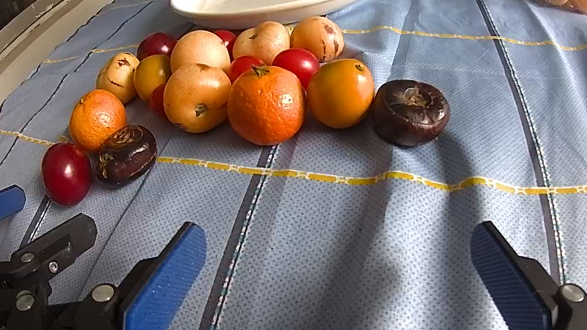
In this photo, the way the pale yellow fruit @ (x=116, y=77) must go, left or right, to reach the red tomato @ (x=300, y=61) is right.
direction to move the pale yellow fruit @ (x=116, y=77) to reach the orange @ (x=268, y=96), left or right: right
